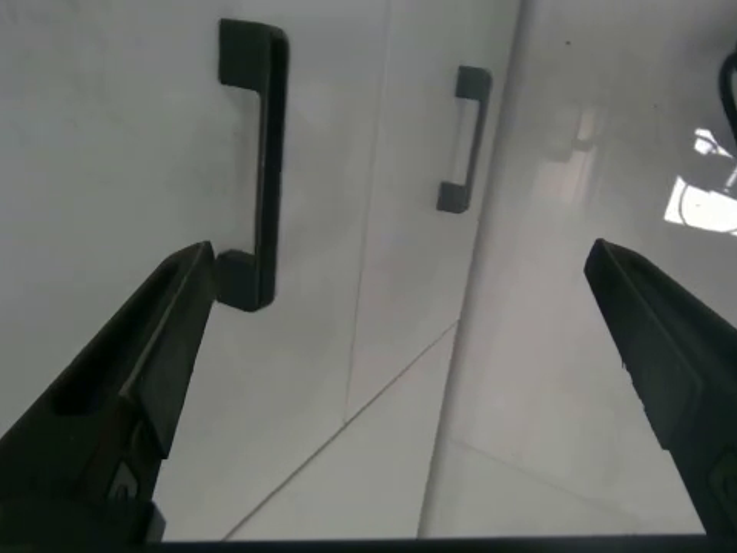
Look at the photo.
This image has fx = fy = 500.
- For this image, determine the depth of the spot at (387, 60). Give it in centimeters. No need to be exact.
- The z-distance from the camera to the spot at (387, 60) is 25 cm.
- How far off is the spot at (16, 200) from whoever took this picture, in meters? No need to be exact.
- The spot at (16, 200) sits 0.12 m from the camera.
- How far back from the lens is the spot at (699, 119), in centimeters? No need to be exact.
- The distance between the lens and the spot at (699, 119) is 43 cm.
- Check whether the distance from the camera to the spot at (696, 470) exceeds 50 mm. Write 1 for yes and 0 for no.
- 1
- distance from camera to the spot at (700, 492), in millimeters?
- The camera is separated from the spot at (700, 492) by 84 mm.
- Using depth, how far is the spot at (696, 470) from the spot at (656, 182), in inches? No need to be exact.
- The actual distance between the spot at (696, 470) and the spot at (656, 182) is close to 17 in.
